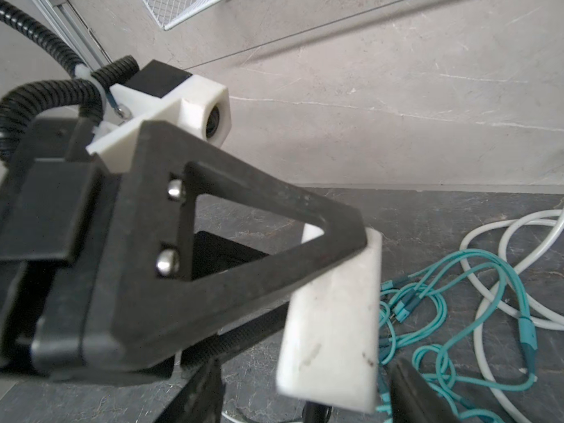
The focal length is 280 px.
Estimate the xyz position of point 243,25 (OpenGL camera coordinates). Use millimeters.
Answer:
(-52, 247, -400)

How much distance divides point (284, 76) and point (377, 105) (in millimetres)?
147

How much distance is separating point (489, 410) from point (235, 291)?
254mm

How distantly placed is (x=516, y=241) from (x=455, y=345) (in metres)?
0.137

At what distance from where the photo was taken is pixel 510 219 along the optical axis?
0.302 meters

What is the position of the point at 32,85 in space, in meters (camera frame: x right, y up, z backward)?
(-0.093, 0.045, -0.114)

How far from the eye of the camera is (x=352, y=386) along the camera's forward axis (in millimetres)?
83

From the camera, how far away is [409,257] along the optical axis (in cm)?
32.4

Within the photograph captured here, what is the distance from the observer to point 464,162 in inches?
14.40

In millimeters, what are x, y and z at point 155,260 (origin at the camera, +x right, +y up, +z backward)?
(-31, -12, -72)

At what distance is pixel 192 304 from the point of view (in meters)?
0.071

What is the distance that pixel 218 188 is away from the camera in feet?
0.317

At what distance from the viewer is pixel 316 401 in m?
0.086

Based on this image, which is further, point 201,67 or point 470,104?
point 201,67

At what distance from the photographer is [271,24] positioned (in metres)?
0.378

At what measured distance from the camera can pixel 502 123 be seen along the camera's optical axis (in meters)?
0.313

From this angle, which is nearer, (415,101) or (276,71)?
(415,101)

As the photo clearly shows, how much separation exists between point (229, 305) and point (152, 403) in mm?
349

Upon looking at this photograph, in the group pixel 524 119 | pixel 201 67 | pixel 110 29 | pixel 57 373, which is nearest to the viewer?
pixel 57 373

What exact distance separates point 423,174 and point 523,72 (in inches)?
6.55

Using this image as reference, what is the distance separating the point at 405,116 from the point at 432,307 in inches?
9.32

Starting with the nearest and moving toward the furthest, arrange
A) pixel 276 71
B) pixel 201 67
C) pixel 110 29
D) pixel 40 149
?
1. pixel 40 149
2. pixel 276 71
3. pixel 201 67
4. pixel 110 29

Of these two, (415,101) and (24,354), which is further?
(415,101)
